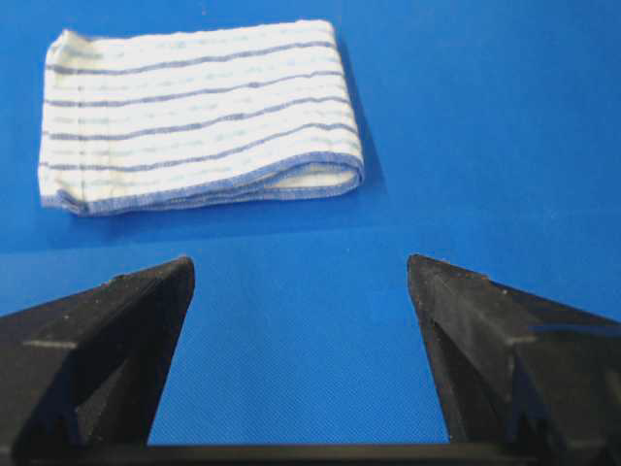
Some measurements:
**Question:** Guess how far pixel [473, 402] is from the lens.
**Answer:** About 0.125 m.

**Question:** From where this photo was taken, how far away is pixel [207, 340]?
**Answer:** About 0.299 m.

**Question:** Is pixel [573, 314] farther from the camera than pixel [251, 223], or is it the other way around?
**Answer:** Pixel [251, 223].

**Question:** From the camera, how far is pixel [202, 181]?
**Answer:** About 0.342 m.

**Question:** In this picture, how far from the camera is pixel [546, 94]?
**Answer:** About 0.404 m.

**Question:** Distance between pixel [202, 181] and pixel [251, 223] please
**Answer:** About 0.036 m.

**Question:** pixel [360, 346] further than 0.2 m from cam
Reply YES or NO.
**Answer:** YES.

